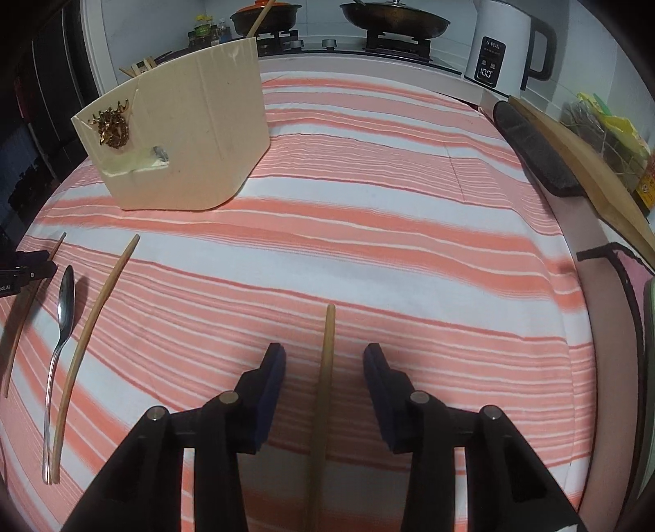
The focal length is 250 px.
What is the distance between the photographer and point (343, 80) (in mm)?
368

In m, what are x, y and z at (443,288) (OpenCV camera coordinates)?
(0.071, 0.003, 0.138)

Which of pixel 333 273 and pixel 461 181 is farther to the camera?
pixel 461 181

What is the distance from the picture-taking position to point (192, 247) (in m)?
0.161

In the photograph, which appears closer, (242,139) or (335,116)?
(242,139)

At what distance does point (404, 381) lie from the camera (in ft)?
0.271

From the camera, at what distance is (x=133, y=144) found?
0.124 meters

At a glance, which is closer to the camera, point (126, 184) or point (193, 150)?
point (193, 150)

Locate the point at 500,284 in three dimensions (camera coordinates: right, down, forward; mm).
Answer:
(116, 1, 136)

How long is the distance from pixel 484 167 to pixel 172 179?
29.0cm

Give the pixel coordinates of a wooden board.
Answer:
[590, 172]

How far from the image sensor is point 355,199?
0.589ft

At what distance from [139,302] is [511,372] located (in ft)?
0.780

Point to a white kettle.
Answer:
[508, 53]

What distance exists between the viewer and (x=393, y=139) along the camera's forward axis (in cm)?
23.5

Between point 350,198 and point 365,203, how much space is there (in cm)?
1.3

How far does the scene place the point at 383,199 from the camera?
17.9 centimetres

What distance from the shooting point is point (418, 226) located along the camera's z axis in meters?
0.164

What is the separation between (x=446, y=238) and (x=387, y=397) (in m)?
0.124
